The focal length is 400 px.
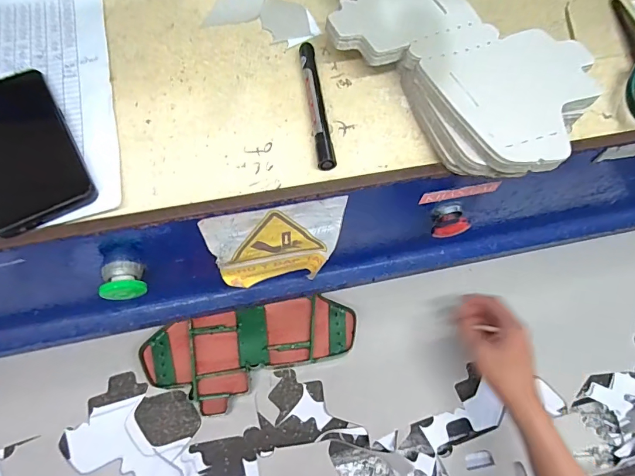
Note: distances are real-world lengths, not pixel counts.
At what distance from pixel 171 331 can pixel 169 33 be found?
0.382 m

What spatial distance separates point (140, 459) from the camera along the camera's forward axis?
519 millimetres

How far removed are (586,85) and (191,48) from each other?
37.2cm

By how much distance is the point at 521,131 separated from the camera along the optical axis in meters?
0.319

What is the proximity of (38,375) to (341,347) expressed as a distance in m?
0.424

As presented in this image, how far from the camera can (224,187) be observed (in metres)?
0.340

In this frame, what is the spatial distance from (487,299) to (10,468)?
0.644 metres

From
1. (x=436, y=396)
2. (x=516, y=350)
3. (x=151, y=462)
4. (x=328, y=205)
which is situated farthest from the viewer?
(x=436, y=396)

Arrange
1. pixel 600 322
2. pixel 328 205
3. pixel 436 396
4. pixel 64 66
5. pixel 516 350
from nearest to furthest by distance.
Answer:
pixel 328 205
pixel 64 66
pixel 516 350
pixel 436 396
pixel 600 322

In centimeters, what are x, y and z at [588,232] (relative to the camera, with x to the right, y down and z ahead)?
(37.5, -0.8, 55.5)

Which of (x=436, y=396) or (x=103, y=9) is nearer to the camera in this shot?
(x=103, y=9)

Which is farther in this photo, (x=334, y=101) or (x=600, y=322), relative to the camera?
(x=600, y=322)

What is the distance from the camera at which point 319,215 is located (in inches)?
14.63

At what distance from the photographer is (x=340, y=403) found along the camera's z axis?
22.15 inches

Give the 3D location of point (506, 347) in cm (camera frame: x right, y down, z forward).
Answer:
(21.9, 12.6, 46.4)

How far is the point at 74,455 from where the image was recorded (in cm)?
52.3

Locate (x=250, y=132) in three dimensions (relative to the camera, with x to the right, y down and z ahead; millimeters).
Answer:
(-62, -97, 368)

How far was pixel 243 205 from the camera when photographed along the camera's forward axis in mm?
327

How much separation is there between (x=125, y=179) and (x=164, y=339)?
30.1 cm

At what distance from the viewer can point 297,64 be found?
404mm

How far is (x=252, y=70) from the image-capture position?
39.9 centimetres

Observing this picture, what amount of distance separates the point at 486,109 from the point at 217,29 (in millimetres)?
285

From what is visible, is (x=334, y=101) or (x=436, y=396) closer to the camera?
(x=334, y=101)
